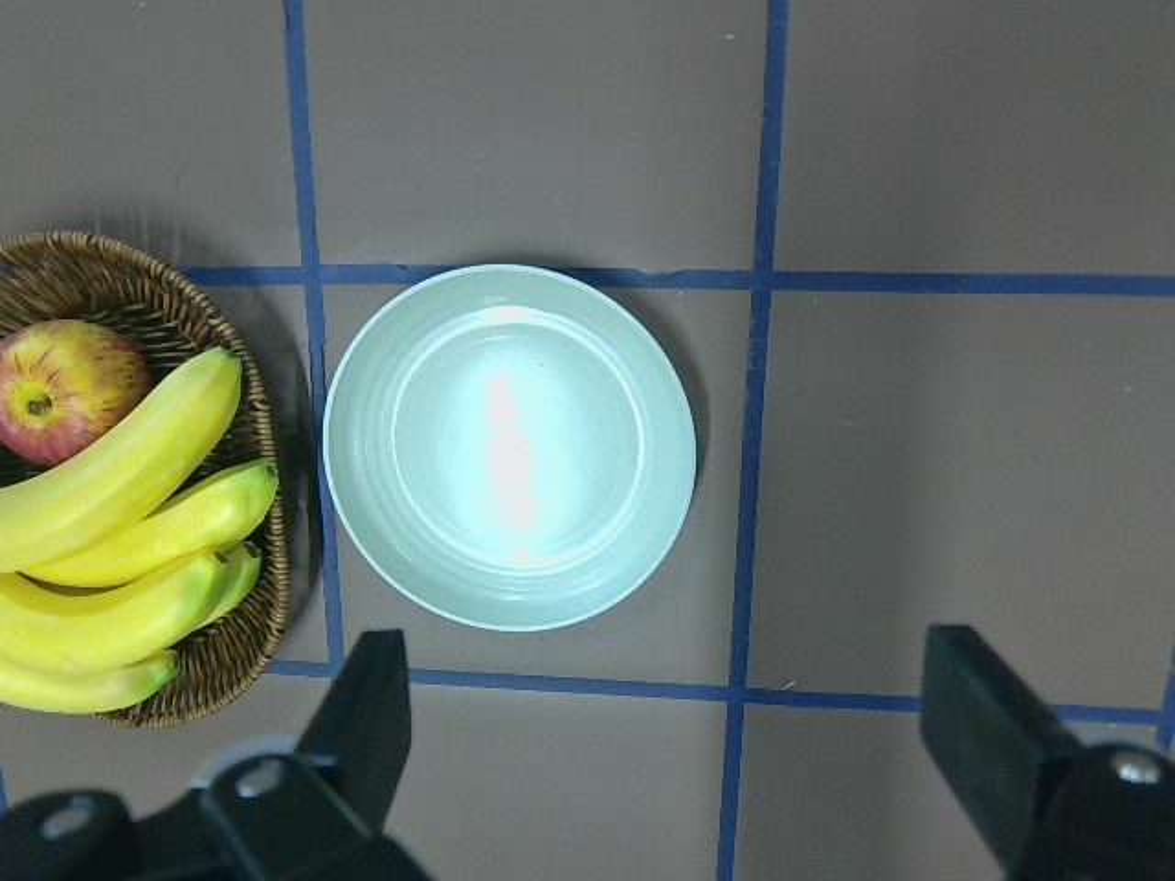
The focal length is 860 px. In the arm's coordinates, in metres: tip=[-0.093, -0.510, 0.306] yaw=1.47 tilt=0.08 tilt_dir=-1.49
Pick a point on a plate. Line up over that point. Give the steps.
Plate: pixel (511, 448)
Where the gripper would land: (679, 391)
Offset right in the picture ~ -0.091 m
Offset up in the picture ~ -0.034 m
Picture right, in the arm's axes = (cos(yaw), sin(yaw)) = (cos(1.47), sin(1.47)) = (0.101, 0.995)
Picture up, in the arm's axes = (-sin(yaw), cos(yaw)) = (-0.995, 0.101)
Move = offset right * picture right + offset up * picture up = -0.091 * (0.101, 0.995) + (-0.034) * (-0.995, 0.101) = (0.025, -0.094) m
New position = tip + move = (-0.093, -0.510) + (0.025, -0.094) = (-0.068, -0.604) m
Distance to move = sqrt(0.025**2 + (-0.094)**2) = 0.097 m
Lined up already (within 0.02 m)? 0.097 >= 0.02, so no
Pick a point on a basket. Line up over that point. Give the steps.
Basket: pixel (87, 276)
Where the gripper would land: (679, 391)
Offset right in the picture ~ -0.309 m
Offset up in the picture ~ 0.062 m
Picture right, in the arm's axes = (cos(yaw), sin(yaw)) = (cos(1.47), sin(1.47)) = (0.101, 0.995)
Picture up, in the arm's axes = (-sin(yaw), cos(yaw)) = (-0.995, 0.101)
Move = offset right * picture right + offset up * picture up = -0.309 * (0.101, 0.995) + 0.062 * (-0.995, 0.101) = (-0.093, -0.301) m
New position = tip + move = (-0.093, -0.510) + (-0.093, -0.301) = (-0.186, -0.811) m
Distance to move = sqrt((-0.093)**2 + (-0.301)**2) = 0.315 m
Lined up already (within 0.02 m)? 0.315 >= 0.02, so no
